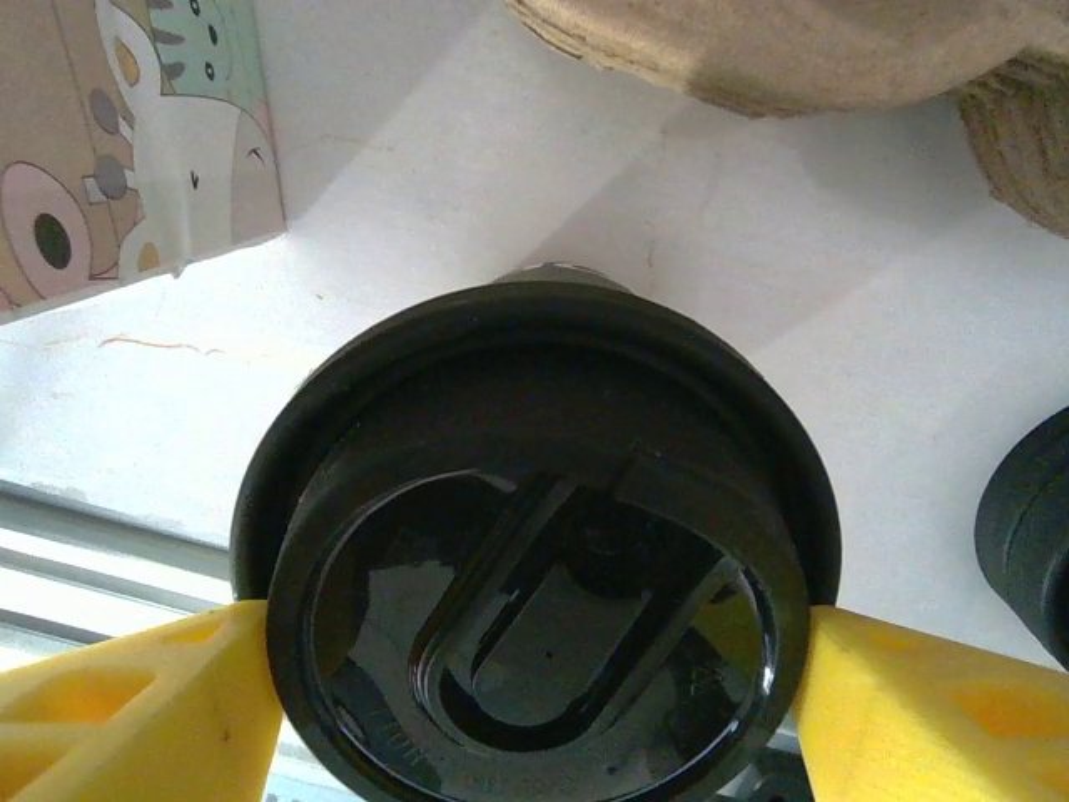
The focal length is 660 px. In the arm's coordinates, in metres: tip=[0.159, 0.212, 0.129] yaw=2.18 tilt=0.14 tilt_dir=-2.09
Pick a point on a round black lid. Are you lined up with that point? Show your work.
Round black lid: pixel (535, 568)
Spot straight below the gripper: (540, 635)
Error right in the image ≈ -0.001 m
Error up in the image ≈ 0.015 m
Image right, in the arm's axes = (cos(yaw), sin(yaw)) = (cos(2.18), sin(2.18)) = (-0.572, 0.820)
Image up, in the arm's axes = (-sin(yaw), cos(yaw)) = (-0.820, -0.572)
Move = error right × image right + error up × image up = -0.001 × (-0.572, 0.820) + 0.015 × (-0.820, -0.572) = (-0.012, -0.009) m
Target = tip + move = (0.159, 0.212) + (-0.012, -0.009) = (0.147, 0.203) m
Distance to move = √((-0.012)² + (-0.009)²) = 0.015 m
Lined up (within 0.02 m)? 0.015 < 0.02, so yes
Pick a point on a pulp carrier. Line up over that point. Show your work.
Pulp carrier: pixel (802, 50)
Spot straight below the gripper: (540, 635)
Error right in the image ≈ 0.036 m
Error up in the image ≈ 0.080 m
Image right, in the arm's axes = (cos(yaw), sin(yaw)) = (cos(2.18), sin(2.18)) = (-0.572, 0.820)
Image up, in the arm's axes = (-sin(yaw), cos(yaw)) = (-0.820, -0.572)
Move = error right × image right + error up × image up = 0.036 × (-0.572, 0.820) + 0.080 × (-0.820, -0.572) = (-0.086, -0.016) m
Target = tip + move = (0.159, 0.212) + (-0.086, -0.016) = (0.073, 0.196) m
Distance to move = √((-0.086)² + (-0.016)²) = 0.087 m
Lined up before moving (within 0.02 m)? 0.087 ≥ 0.02, so no
